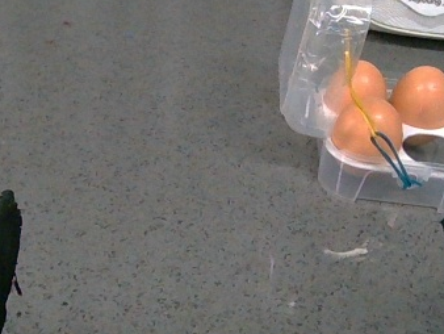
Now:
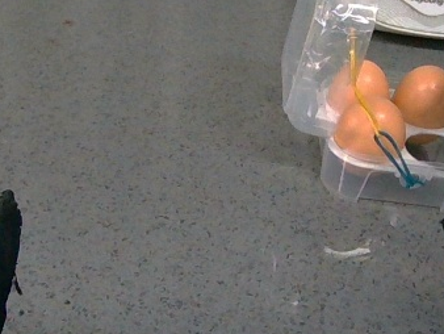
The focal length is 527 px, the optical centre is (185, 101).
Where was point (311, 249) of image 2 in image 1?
[309, 249]
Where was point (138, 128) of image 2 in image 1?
[136, 129]
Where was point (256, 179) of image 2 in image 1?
[254, 180]
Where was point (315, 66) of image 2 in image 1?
[311, 67]
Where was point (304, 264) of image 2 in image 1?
[301, 265]
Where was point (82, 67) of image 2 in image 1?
[80, 68]
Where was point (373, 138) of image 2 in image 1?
[370, 139]
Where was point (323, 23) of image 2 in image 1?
[318, 24]
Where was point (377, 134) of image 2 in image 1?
[374, 135]
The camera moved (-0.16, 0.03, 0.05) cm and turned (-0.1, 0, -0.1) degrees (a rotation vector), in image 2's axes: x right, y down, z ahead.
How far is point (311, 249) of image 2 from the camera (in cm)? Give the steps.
Match in image 1: (309, 249)
Lens distortion: small
With the camera's turn undone = (309, 249) rotated by (0.1, 0, 0.1) degrees = (309, 248)
Shift in x = 309 - 311 = -2 px, too small to triangulate
Estimated depth: about 29.9 cm
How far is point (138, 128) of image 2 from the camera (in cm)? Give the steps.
Match in image 1: (136, 129)
Lens distortion: small
With the camera's turn undone = (136, 129) rotated by (0.1, 0, 0.1) degrees = (136, 128)
Shift in x = 136 - 138 = -2 px, too small to triangulate
Estimated depth: about 39.1 cm
